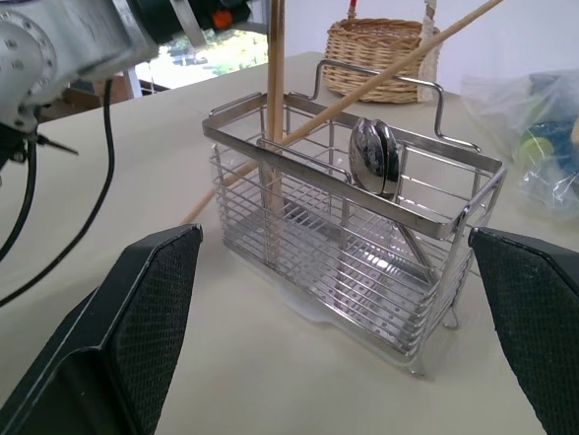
**Question:** What's the z-distance of point (491, 178) from the camera in inches? Answer in a sentence.
**Answer:** The range from the camera to point (491, 178) is 8.9 inches.

**Question:** Find the distance between point (36, 122) and point (533, 371). [inches] Answer in a sentence.
**Answer:** The actual distance between point (36, 122) and point (533, 371) is close to 11.4 inches.

**Question:** For this image, determine the depth of point (311, 113). [inches] Answer in a sentence.
**Answer:** Point (311, 113) is at a depth of 11.8 inches.

